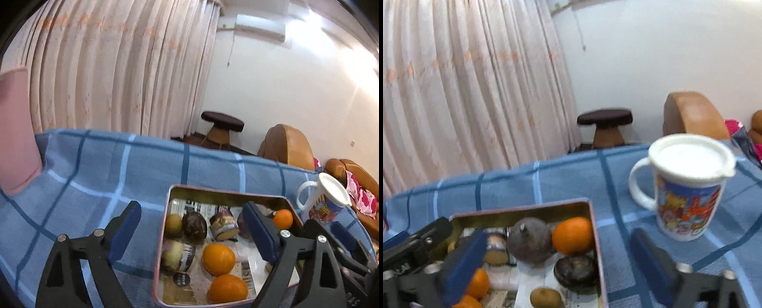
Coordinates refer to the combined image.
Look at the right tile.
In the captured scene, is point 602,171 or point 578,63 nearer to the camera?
point 602,171

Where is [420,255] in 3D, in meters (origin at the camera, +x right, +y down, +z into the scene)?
(-0.099, 0.063, 0.075)

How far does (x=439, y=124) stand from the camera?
99.4cm

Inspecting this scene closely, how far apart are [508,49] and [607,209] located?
5.723 ft

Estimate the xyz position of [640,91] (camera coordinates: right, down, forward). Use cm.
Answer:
(86.3, -79.6, 212.5)

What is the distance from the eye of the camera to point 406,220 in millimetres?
263

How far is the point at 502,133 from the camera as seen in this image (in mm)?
1426

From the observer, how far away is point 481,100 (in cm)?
121.8

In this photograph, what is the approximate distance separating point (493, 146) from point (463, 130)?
0.27 m

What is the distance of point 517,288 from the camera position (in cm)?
14.6

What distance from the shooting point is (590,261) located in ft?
0.47

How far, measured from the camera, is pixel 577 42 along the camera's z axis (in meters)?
2.17

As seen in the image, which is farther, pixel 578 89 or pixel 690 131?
pixel 578 89

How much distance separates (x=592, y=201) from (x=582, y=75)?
2.39 metres

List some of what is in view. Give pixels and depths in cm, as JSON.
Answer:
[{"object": "stool", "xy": [605, 124], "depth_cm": 190.7}, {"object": "lidded white cartoon mug", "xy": [689, 190], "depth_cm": 13.8}, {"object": "purple mangosteen", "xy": [530, 239], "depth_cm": 16.3}, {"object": "small greenish-brown fruit", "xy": [547, 300], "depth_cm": 11.3}, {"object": "dark fruit", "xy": [576, 270], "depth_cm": 13.7}, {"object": "tin", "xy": [601, 274], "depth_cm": 11.1}]

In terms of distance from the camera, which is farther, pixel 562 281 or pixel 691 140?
pixel 691 140

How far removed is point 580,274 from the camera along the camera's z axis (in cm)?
13.3

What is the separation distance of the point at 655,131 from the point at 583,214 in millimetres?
2329
